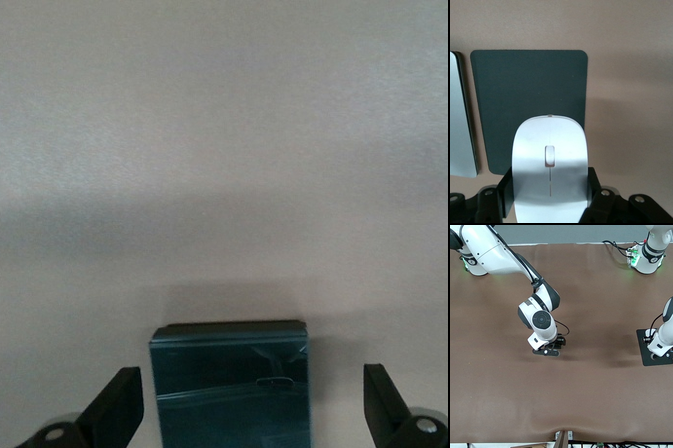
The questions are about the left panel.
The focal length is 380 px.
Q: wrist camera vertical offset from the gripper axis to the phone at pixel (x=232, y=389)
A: down: 4 millimeters
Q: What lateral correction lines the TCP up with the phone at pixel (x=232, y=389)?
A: left: 8 millimeters
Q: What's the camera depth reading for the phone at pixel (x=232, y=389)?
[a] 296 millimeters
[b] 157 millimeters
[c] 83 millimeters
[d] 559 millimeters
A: b
